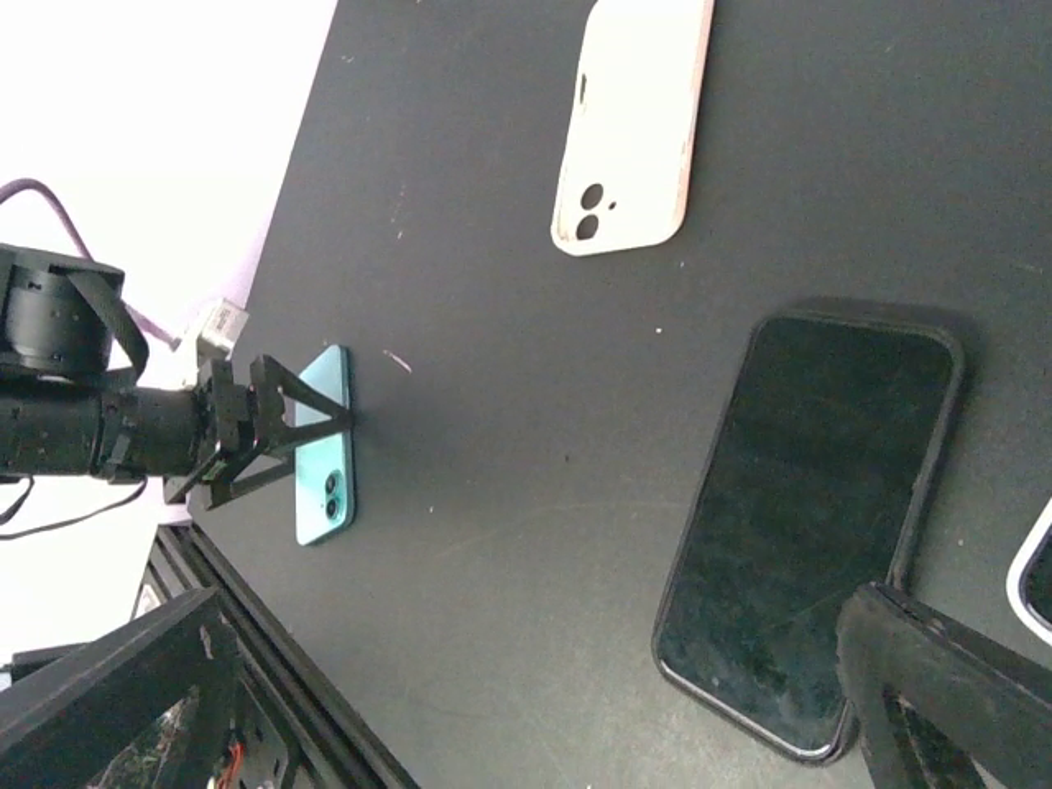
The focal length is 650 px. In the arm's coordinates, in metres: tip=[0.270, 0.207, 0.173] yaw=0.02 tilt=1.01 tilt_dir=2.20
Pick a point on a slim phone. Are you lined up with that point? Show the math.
Slim phone: at (1031, 566)
Where the gripper would land if it went straight down: (880, 612)
Offset right in the picture ~ 0.044 m
Offset up in the picture ~ 0.012 m
Picture right, in the arm's axes = (cos(yaw), sin(yaw)) = (cos(0.02), sin(0.02)) = (1.000, 0.020)
Picture up, in the arm's axes = (-sin(yaw), cos(yaw)) = (-0.020, 1.000)
Move = offset right * picture right + offset up * picture up = 0.044 * (1.000, 0.020) + 0.012 * (-0.020, 1.000) = (0.044, 0.013) m
New position = tip + move = (0.270, 0.207) + (0.044, 0.013) = (0.314, 0.220) m
Distance to move = sqrt(0.044**2 + 0.013**2) = 0.046 m
Lined up (within 0.02 m)? 0.046 >= 0.02, so no
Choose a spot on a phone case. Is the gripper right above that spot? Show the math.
Phone case: at (633, 119)
Where the gripper would land if it went straight down: (880, 612)
Offset right in the picture ~ -0.075 m
Offset up in the picture ~ 0.241 m
Picture right, in the arm's axes = (cos(yaw), sin(yaw)) = (cos(0.02), sin(0.02)) = (1.000, 0.020)
Picture up, in the arm's axes = (-sin(yaw), cos(yaw)) = (-0.020, 1.000)
Move = offset right * picture right + offset up * picture up = -0.075 * (1.000, 0.020) + 0.241 * (-0.020, 1.000) = (-0.080, 0.239) m
New position = tip + move = (0.270, 0.207) + (-0.080, 0.239) = (0.190, 0.446) m
Distance to move = sqrt((-0.080)**2 + 0.239**2) = 0.252 m
Lined up (within 0.02 m)? 0.252 >= 0.02, so no
